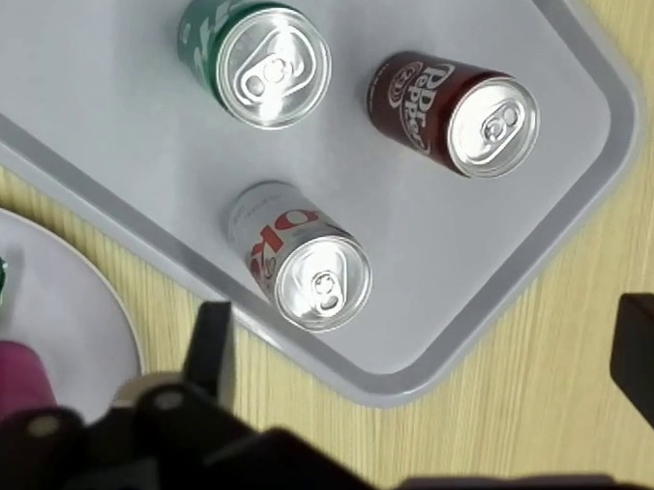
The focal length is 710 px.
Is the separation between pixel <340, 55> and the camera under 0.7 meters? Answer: yes
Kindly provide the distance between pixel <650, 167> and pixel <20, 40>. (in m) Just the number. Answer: 0.447
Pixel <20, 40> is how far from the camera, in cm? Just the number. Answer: 37.2
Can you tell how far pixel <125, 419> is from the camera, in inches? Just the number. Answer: 4.5
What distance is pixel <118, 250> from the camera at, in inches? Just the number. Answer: 17.0
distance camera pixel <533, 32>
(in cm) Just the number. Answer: 47.4
